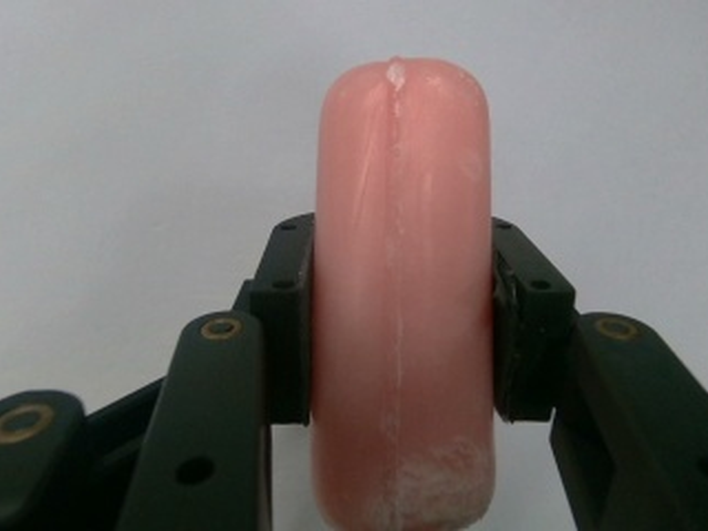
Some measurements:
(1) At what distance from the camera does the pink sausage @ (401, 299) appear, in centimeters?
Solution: 7.9 centimeters
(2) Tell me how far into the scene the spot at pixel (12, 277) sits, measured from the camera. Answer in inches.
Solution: 5.8 inches
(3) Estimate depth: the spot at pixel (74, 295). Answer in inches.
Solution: 5.8 inches
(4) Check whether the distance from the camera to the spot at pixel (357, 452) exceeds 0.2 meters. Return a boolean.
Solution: false
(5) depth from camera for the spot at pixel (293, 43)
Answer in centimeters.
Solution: 16.7 centimeters
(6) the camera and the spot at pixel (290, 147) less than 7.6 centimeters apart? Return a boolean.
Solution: false
